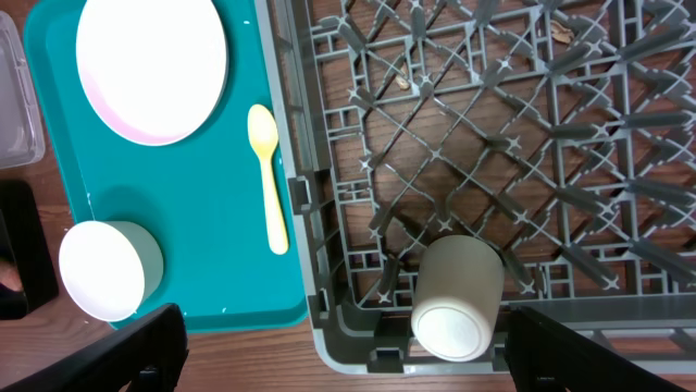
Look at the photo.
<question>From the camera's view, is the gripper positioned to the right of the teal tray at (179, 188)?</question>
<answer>Yes.</answer>
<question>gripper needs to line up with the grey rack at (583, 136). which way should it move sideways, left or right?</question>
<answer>Right.</answer>
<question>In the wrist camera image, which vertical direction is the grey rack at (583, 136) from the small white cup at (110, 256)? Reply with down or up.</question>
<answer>Up.</answer>
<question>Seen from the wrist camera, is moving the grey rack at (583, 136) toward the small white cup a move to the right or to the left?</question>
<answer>Left.</answer>
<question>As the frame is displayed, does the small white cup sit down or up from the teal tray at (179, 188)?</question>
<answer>Down.</answer>
